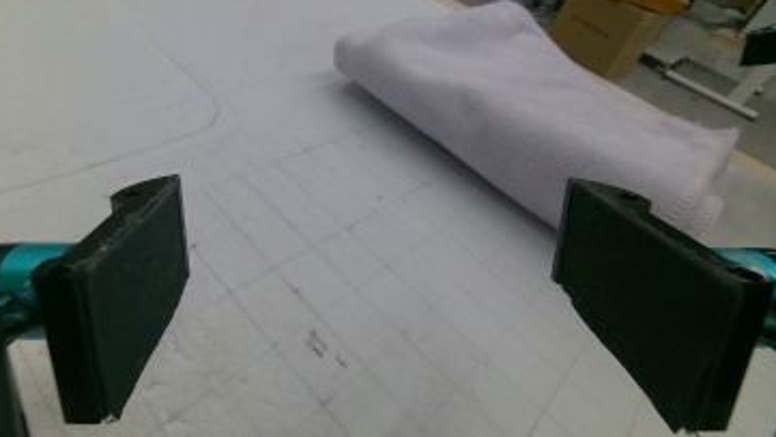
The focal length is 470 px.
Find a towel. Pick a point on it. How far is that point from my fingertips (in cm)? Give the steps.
Where the fingertips would meet: pixel (367, 204), depth ≈ 11.2 cm
Towel: pixel (467, 69), depth ≈ 26.7 cm
Forward = object depth - fingertip depth = 26.7 - 11.2 = 15.5 cm
Right of the fingertips ≈ 7.2 cm
Down from the fingertips ≈ -6.8 cm
Total distance = sqrt(forward^2 + right^2 + down^2) = sqrt(15.5^2 + 7.2^2 + (-6.8)^2) = 18.4 cm
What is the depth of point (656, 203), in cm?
19.2
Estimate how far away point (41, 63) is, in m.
0.228
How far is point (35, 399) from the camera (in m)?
0.117
